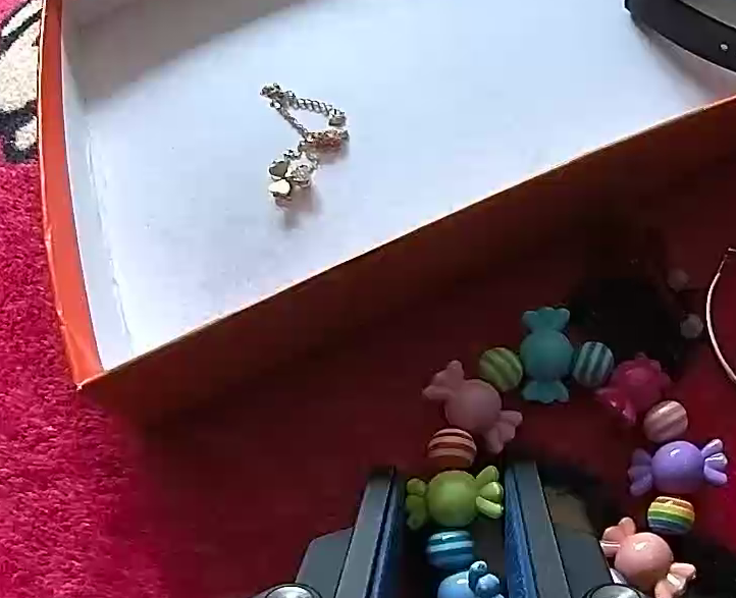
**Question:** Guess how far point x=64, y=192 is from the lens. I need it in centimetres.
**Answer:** 15.9 cm

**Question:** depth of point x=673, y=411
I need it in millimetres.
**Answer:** 116 mm

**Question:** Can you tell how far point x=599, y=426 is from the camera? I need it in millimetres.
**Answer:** 126 mm

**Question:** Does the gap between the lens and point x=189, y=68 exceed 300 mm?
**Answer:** no

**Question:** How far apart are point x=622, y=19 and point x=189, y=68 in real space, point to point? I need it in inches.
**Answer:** 5.8 in

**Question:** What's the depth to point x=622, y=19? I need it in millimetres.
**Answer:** 182 mm

